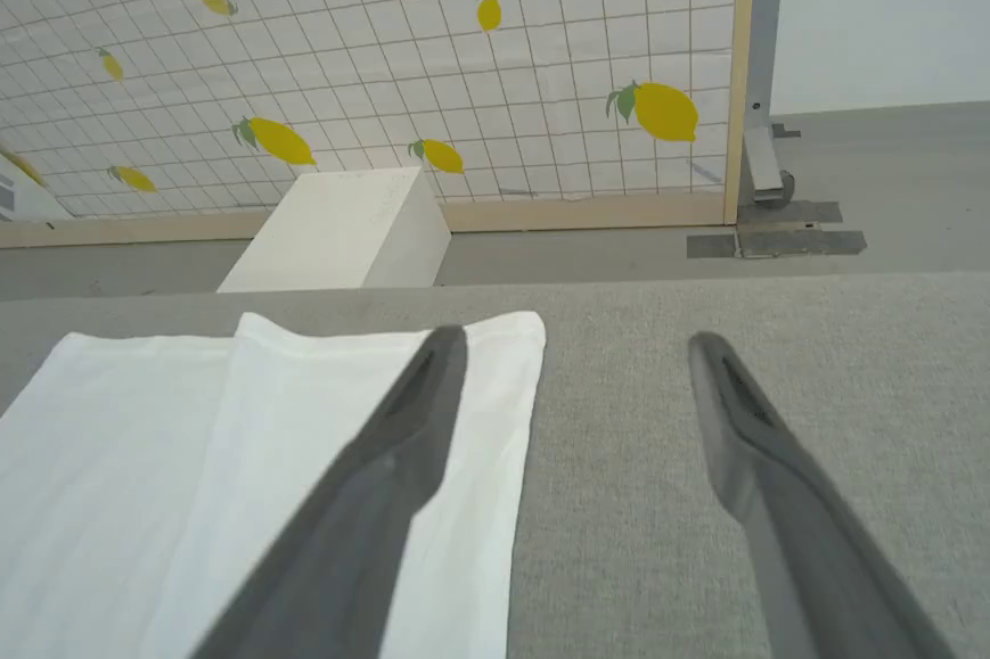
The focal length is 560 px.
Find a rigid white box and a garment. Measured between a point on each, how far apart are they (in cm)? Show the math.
Rigid white box: pixel (340, 230), depth ~ 80.6 cm
Garment: pixel (170, 477), depth ~ 28.6 cm
Gap in the image plane ~ 21.5 cm
Depth gap = 80.6 - 28.6 = 52.0 cm
Straight-line distance = sqrt(gap in the image plane**2 + depth gap**2) = sqrt(21.5**2 + 52.0**2) = 56.3 cm
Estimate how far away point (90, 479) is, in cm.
29.2
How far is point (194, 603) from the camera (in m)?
0.231
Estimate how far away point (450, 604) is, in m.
0.218
